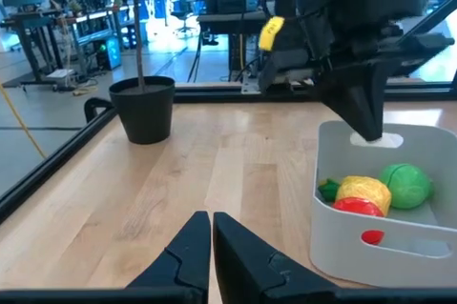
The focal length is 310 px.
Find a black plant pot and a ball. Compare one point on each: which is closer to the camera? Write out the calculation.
Black plant pot: pixel (142, 108), depth ≈ 51.5 cm
Ball: pixel (407, 182), depth ≈ 33.6 cm
Depths: 33.6 < 51.5
Closer: ball
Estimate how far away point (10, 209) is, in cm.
41.3
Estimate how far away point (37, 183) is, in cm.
46.4
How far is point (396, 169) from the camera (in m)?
0.346
